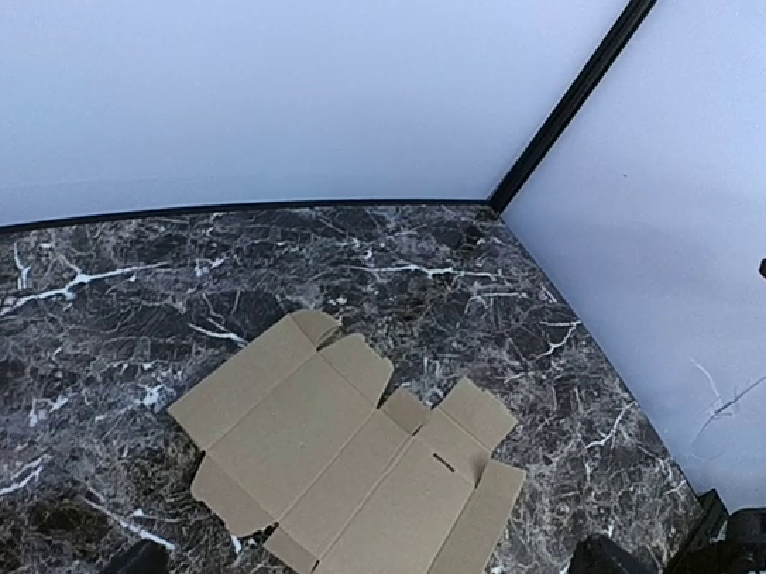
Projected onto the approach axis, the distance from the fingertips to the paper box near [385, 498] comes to 280 millimetres.
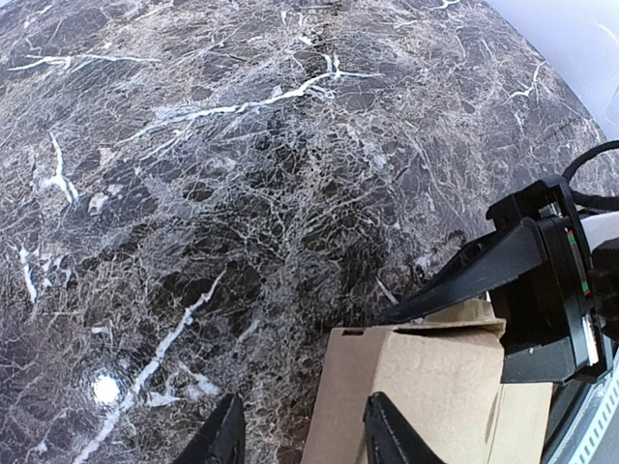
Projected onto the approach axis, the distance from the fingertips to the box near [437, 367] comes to 12 millimetres.
